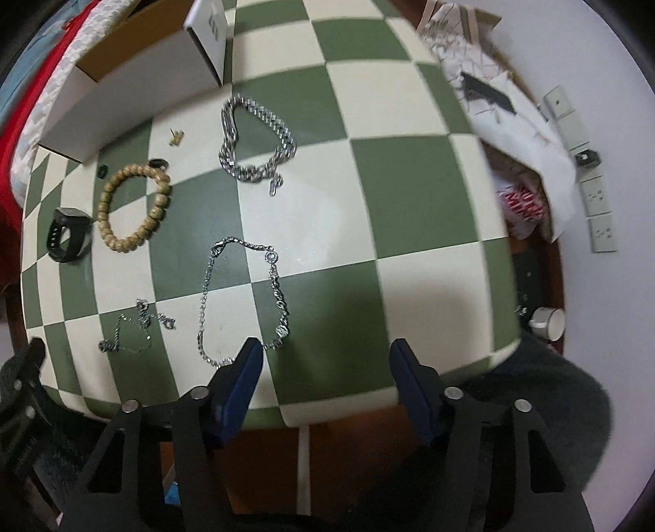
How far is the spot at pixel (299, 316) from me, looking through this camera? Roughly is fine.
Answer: Approx. 145mm
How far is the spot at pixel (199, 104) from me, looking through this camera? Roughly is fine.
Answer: Approx. 144mm
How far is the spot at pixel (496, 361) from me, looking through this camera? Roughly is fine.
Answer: Approx. 145mm
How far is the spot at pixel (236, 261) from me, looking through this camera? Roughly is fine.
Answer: Approx. 145mm
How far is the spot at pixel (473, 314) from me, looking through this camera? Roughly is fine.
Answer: Approx. 144mm
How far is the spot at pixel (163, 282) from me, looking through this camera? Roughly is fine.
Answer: Approx. 145mm
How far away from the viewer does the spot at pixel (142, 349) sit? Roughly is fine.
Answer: Approx. 145mm
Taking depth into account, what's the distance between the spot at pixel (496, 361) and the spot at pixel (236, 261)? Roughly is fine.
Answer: Approx. 191mm
